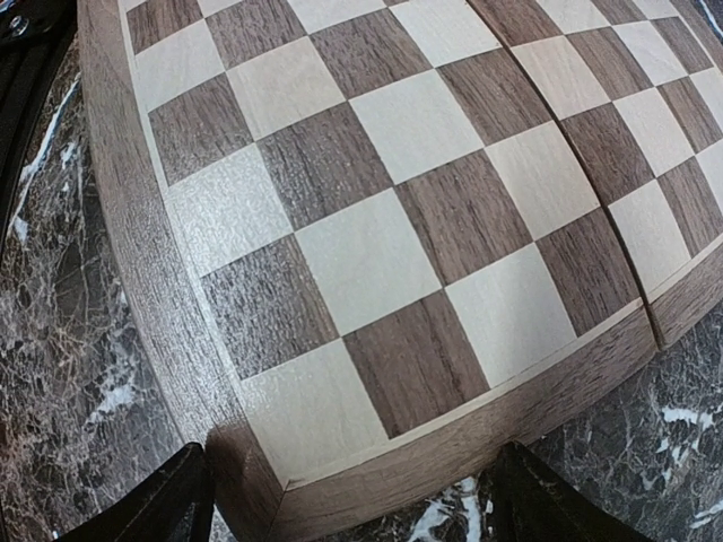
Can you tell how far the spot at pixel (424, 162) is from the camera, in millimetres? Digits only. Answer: 104
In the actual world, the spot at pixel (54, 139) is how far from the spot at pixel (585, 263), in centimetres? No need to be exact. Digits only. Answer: 22
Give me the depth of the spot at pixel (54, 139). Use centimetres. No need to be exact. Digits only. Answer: 14
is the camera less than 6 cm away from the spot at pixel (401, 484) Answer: Nope
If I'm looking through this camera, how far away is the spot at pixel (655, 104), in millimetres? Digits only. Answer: 105
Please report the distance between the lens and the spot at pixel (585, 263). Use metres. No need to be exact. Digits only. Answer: 0.10
